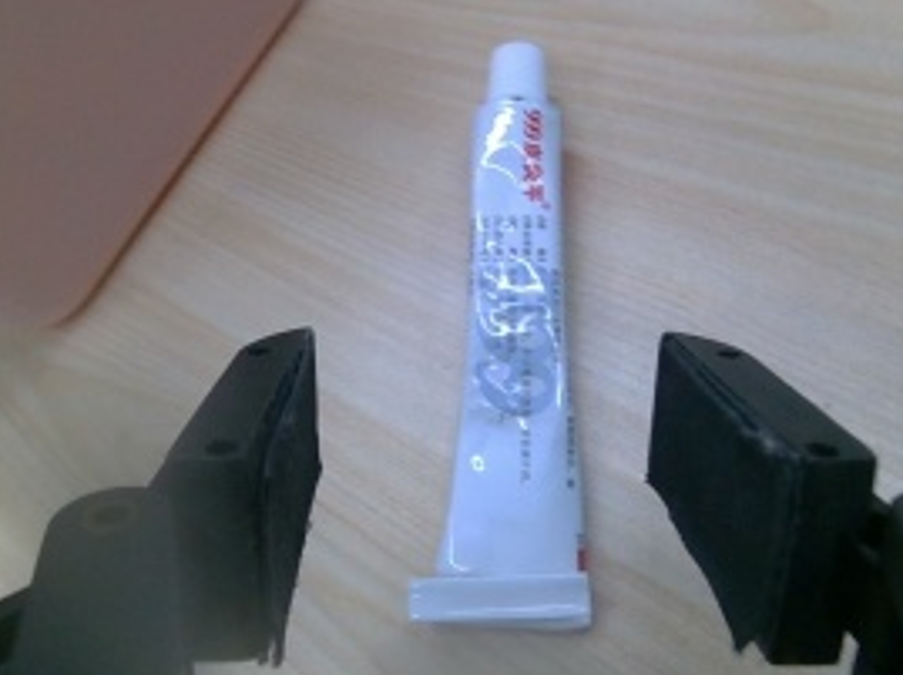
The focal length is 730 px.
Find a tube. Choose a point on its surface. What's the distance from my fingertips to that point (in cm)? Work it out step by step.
Where the fingertips would meet: at (479, 384), depth ≈ 11.2 cm
Tube: at (518, 357), depth ≈ 15.0 cm
Ahead = object depth − fingertip depth = 15.0 − 11.2 = 3.8 cm
Right of the fingertips ≈ 1.1 cm
Down from the fingertips ≈ -0.3 cm
Straight-line distance = √(ahead² + right² + down²) = √(3.8² + 1.1² + (-0.3)²) = 4.0 cm
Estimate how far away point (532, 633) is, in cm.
14.2
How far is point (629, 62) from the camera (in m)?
0.18
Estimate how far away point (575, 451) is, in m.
0.15
